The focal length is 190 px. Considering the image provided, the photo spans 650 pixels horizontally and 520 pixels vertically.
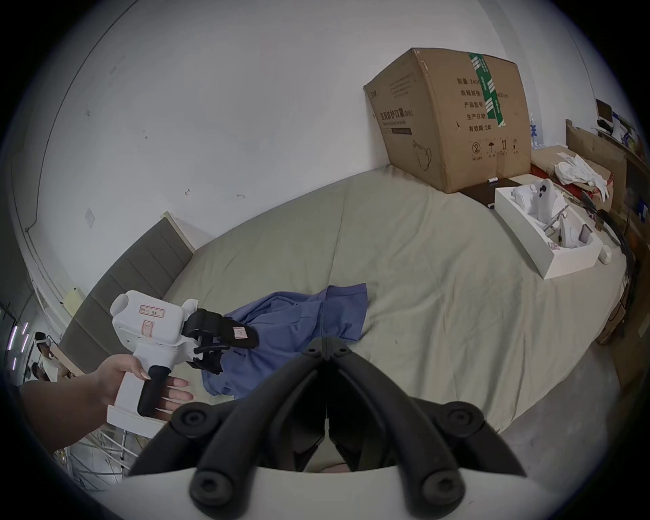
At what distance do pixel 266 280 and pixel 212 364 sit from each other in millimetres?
320

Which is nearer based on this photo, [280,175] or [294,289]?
[294,289]

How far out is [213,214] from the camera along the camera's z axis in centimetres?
114.3

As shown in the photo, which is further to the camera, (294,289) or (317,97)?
(317,97)

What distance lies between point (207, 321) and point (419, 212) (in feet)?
1.898

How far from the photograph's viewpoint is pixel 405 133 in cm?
65.9

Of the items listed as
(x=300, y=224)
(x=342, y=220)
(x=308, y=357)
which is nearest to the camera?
(x=308, y=357)

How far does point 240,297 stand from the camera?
52.7 centimetres

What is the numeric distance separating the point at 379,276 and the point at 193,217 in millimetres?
1326

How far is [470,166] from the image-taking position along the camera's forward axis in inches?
18.97

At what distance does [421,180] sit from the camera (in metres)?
0.704

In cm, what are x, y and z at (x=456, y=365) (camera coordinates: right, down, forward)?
(18.5, 14.8, 20.3)

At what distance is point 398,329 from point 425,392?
0.369 feet

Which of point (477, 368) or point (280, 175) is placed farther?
point (280, 175)

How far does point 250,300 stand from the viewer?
496 mm

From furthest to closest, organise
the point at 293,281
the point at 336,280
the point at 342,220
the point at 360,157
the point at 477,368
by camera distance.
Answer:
the point at 360,157
the point at 342,220
the point at 293,281
the point at 336,280
the point at 477,368

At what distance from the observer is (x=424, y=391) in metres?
0.197

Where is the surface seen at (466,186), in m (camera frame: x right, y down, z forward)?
(0.499, -0.262, 0.527)

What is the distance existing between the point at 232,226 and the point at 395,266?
115.8 centimetres

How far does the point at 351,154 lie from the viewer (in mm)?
1004

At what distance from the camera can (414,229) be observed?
468 millimetres

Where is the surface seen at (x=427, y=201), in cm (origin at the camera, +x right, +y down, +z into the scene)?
(33.3, -18.9, 54.8)

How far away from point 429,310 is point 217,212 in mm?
1300
